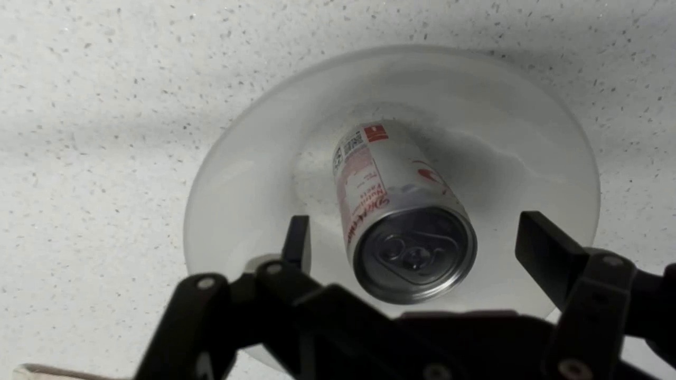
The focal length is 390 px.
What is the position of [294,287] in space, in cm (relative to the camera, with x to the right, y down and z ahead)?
(-1.3, 2.7, 10.3)

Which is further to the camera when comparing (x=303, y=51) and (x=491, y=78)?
(x=303, y=51)

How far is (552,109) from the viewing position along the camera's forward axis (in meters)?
0.158

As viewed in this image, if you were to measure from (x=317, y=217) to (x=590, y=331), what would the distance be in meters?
0.208

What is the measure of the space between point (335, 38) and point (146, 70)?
4.34 inches

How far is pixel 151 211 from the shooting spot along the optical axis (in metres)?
0.265

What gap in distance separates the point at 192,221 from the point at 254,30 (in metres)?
0.114

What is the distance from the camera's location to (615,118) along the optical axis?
0.256 meters

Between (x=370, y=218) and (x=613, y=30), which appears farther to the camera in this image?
(x=613, y=30)

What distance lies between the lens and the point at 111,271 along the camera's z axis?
287mm

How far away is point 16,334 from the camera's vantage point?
0.309 meters

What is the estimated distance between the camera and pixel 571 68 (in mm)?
239

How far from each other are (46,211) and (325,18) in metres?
0.224

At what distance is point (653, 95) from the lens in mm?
251

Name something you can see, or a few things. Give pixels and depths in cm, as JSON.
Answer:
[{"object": "bowl", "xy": [243, 179], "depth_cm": 19.6}, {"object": "can", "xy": [391, 179], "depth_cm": 17.4}]

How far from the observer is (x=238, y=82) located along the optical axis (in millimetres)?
229

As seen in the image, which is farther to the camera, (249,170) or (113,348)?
(113,348)

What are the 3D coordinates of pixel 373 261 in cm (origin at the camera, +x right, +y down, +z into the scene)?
(1.4, 3.3, 16.6)
